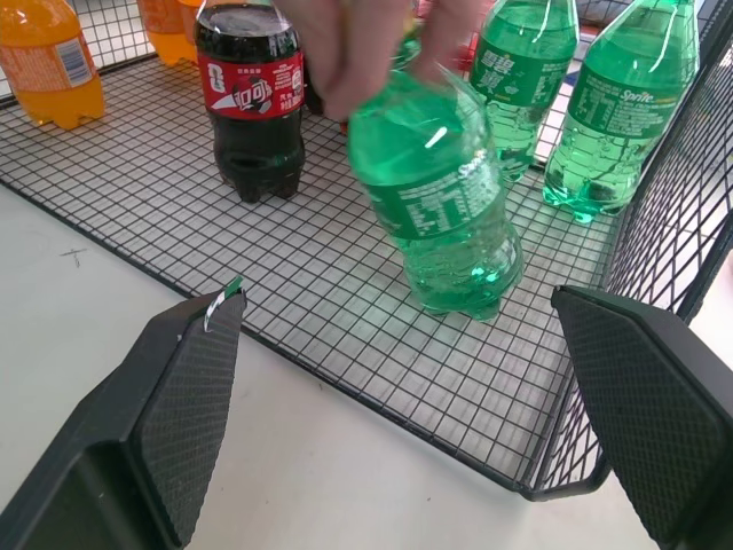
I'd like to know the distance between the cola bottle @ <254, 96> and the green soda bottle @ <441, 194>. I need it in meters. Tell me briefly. About 0.146 meters apart.
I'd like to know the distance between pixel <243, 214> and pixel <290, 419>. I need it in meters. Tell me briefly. About 0.163 meters apart.
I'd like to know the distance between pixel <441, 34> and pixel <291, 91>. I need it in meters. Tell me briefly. About 0.146 meters apart.
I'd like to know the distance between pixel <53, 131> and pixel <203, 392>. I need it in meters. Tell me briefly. About 0.418 meters apart.
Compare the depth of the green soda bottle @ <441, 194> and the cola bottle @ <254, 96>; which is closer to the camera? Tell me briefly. The green soda bottle is the nearer one.
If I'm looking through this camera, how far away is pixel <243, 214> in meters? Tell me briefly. Roughly 0.322 meters from the viewpoint.
